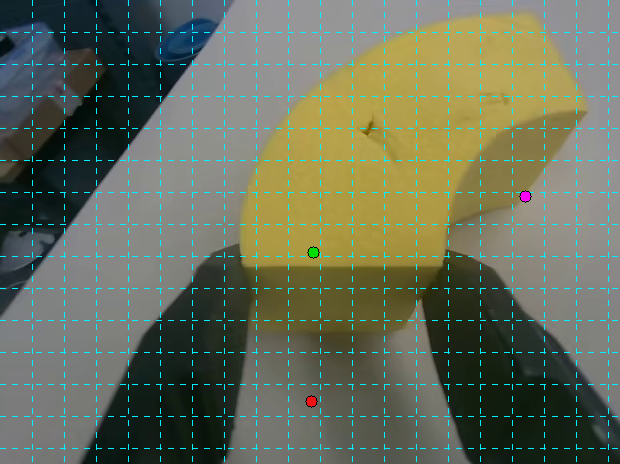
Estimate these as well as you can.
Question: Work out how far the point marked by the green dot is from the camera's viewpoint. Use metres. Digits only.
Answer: 0.084

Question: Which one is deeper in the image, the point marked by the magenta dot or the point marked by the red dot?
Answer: point marked by the magenta dot

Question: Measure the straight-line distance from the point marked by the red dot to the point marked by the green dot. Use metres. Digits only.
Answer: 0.047

